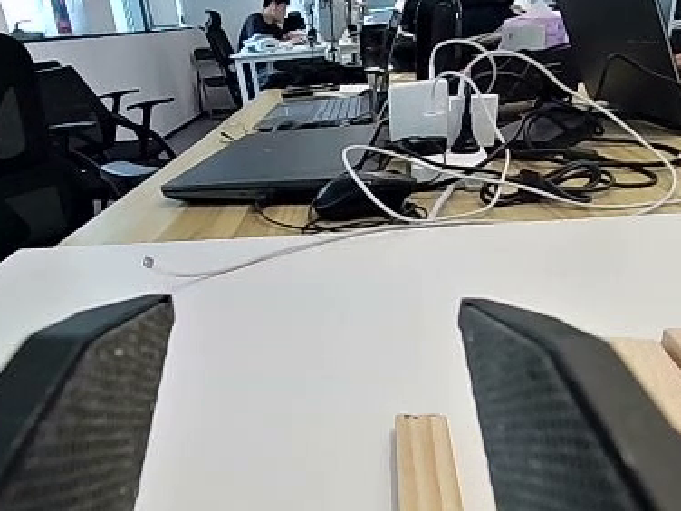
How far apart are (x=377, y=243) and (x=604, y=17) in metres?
0.685

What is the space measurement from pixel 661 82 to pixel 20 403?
0.934m

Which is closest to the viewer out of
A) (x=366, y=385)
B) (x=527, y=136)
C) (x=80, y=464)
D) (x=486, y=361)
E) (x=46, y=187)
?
(x=80, y=464)

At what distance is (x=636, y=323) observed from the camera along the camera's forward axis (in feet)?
1.092

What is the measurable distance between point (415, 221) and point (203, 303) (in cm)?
21.6

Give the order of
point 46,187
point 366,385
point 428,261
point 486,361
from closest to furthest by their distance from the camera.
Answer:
point 486,361
point 366,385
point 428,261
point 46,187

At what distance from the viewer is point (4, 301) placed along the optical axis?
416 millimetres

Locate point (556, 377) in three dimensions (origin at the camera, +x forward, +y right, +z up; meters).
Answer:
(0.067, 0.026, -0.015)

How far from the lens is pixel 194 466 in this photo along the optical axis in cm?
24.1

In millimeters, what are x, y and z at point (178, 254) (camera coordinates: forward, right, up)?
(484, -145, 1)

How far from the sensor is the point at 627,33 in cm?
86.4

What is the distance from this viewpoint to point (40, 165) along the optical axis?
1345mm

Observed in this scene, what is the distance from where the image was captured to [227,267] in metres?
0.455

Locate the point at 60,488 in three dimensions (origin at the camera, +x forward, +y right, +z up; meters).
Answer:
(0.060, -0.032, -0.027)

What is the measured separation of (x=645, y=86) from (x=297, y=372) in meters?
0.805

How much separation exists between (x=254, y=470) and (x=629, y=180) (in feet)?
1.825

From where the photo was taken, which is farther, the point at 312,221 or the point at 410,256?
the point at 312,221

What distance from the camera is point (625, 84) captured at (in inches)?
36.58

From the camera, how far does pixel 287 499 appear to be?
0.723ft

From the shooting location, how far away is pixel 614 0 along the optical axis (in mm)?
864

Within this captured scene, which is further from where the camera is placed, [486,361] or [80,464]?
[486,361]

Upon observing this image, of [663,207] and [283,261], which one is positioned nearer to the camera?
[283,261]

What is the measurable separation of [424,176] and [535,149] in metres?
0.188
